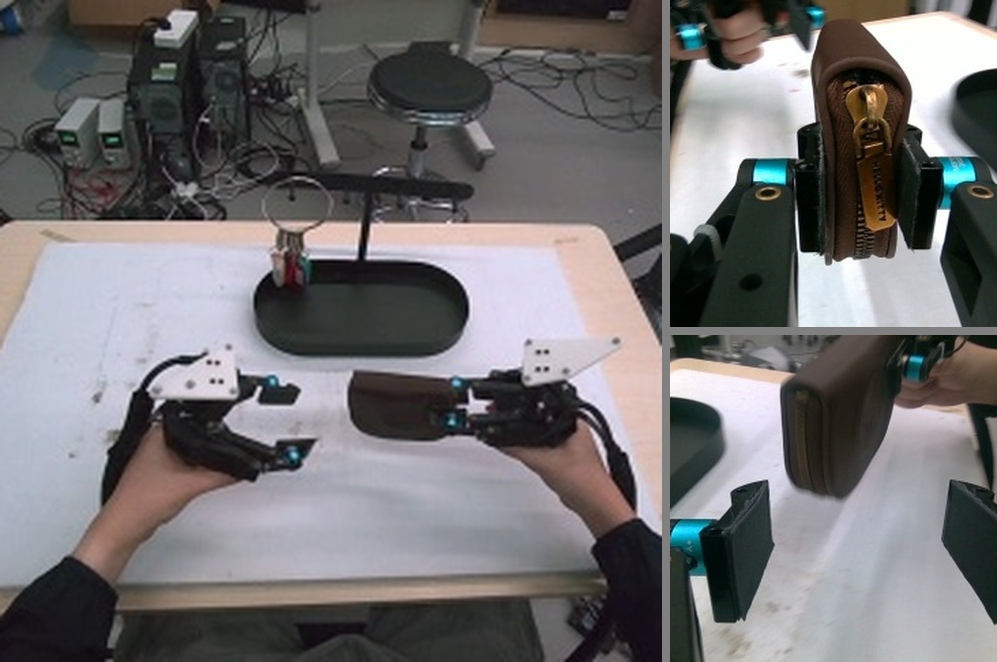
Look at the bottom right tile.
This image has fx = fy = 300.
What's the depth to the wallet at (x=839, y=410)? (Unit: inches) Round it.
6
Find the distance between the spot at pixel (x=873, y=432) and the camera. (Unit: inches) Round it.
8
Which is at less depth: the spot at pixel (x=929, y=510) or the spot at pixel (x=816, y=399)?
spot at pixel (x=816, y=399)
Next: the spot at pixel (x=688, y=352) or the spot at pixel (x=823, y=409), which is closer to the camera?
spot at pixel (x=823, y=409)
